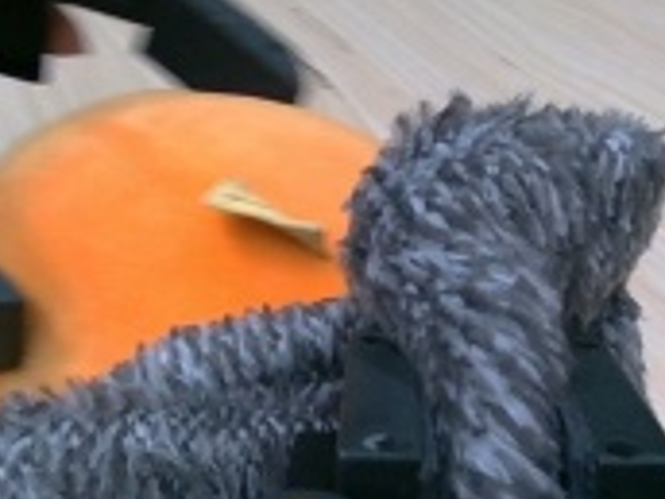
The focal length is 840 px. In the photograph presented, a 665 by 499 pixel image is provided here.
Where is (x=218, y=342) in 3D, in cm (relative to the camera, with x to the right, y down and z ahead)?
(-1.4, 1.2, 10.6)

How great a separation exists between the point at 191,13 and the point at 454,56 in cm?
24.6

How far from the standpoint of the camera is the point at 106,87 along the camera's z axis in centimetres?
40.8

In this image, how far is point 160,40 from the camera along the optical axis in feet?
0.633

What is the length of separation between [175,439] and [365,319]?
25mm

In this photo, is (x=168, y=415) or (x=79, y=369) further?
(x=79, y=369)

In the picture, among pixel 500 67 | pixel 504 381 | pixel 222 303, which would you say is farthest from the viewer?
pixel 500 67

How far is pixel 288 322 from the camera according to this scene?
0.361ft

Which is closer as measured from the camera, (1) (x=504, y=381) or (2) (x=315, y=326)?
(1) (x=504, y=381)

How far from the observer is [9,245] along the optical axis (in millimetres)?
151

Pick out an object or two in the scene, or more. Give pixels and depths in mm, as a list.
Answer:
- grey fuzzy cloth (477,442): 75 mm

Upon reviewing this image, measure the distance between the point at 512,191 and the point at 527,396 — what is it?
0.078 ft

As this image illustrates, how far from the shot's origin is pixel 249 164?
15.3 centimetres

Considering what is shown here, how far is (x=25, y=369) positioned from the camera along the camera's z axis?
0.459 feet

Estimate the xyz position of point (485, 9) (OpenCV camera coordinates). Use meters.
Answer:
(0.081, -0.125, 0.449)

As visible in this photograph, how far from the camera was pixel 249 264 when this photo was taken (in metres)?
0.133

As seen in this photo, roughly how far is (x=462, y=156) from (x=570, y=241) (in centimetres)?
1.5

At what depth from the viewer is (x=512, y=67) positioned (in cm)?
39.8
